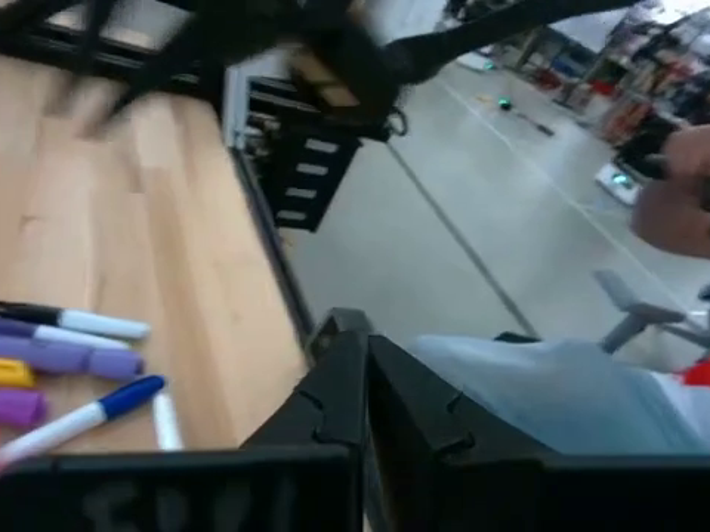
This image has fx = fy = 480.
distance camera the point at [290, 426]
About 64 mm.
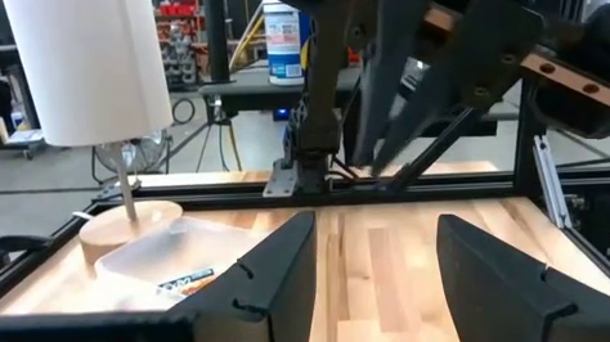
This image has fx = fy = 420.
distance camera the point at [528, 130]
About 620 mm.
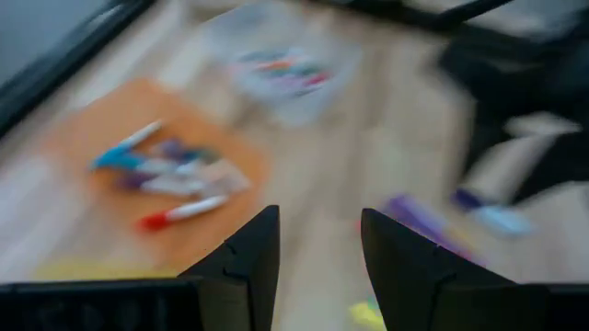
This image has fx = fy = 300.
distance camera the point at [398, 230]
About 84 mm.
